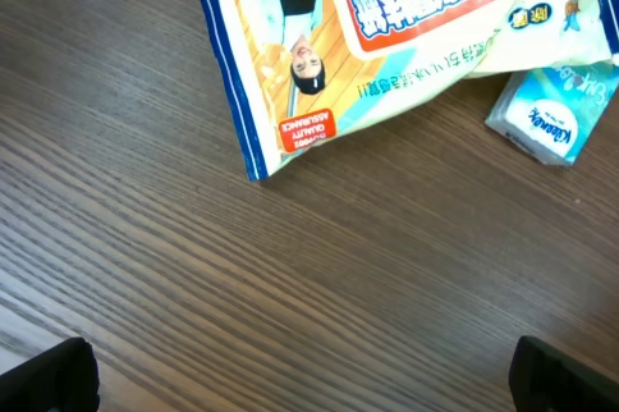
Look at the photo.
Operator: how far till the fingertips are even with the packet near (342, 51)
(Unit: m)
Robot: 0.154 metres.
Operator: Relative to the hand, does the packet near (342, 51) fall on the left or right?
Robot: Right.
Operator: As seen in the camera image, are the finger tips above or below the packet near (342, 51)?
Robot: Below.
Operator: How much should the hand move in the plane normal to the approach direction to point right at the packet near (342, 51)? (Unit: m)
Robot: Right by 0.020 metres, up by 0.053 metres.
